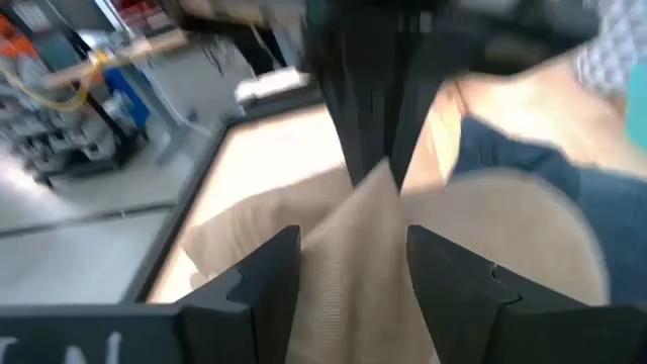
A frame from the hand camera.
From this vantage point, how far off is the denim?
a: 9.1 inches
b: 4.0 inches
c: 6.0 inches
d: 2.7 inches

a

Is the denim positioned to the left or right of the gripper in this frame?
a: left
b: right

b

